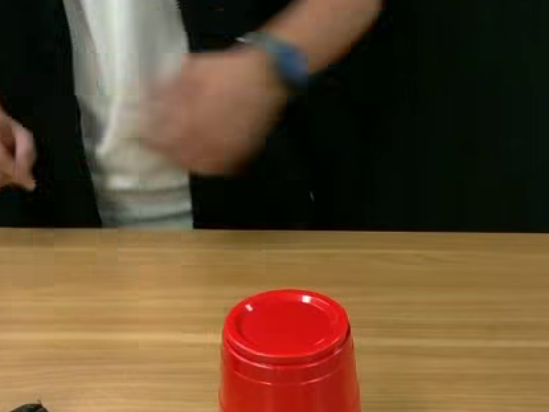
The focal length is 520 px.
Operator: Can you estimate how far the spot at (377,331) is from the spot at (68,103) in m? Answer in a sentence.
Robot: They're about 0.471 m apart.
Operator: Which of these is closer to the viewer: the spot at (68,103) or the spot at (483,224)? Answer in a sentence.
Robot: That's the spot at (68,103).
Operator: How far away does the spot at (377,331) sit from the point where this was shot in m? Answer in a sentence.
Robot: The camera is 0.432 m from the spot at (377,331).
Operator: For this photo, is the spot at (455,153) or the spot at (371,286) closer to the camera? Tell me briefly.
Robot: The spot at (371,286), I think.
